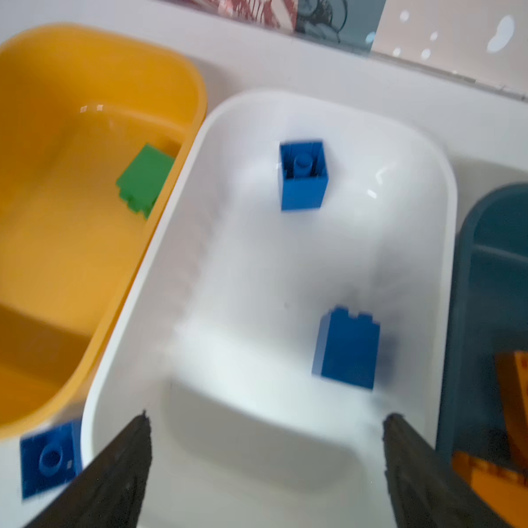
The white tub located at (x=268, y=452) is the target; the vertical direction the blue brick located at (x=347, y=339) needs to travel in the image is down.
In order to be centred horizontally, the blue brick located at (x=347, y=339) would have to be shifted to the left.
